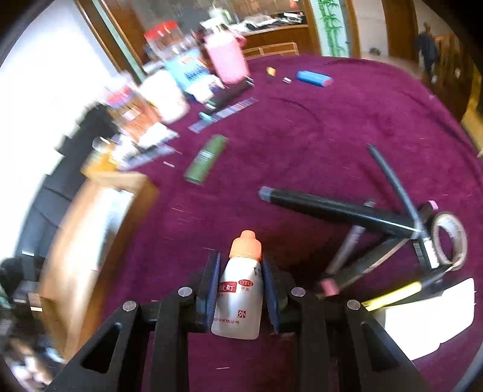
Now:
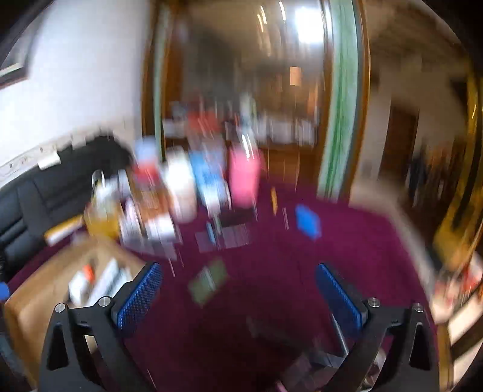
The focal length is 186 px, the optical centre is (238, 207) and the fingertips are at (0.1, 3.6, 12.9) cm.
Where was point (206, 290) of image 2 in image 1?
[206, 165]
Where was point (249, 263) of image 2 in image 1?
[251, 122]
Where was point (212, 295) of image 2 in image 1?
[212, 165]
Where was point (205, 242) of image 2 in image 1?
[200, 125]
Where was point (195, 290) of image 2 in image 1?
[193, 170]
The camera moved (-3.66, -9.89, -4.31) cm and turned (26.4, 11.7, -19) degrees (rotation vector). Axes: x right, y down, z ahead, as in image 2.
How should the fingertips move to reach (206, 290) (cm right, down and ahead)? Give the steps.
Match in image 1: (206, 165)
Lens distortion: too large to triangulate
Depth by eye: about 26.0 cm
Right of the camera: about -4.8 cm
Down from the camera: about 12.6 cm
Offset = (right, down, depth) - fingertips = (-4.8, 12.6, 26.0) - (0.1, 3.6, 12.9) = (-4.9, 9.0, 13.1) cm
Would closing now pinch that exact spot? no
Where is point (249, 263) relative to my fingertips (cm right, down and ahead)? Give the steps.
Match in image 1: (251, 122)
Lens distortion: too large to triangulate
Depth by eye: about 32.8 cm
Right of the camera: about 2.0 cm
Down from the camera: about 10.1 cm
Offset = (right, down, depth) - fingertips = (2.0, 10.1, 32.8) - (0.1, 3.6, 12.9) = (1.9, 6.5, 19.9) cm
Would closing now pinch that exact spot? no
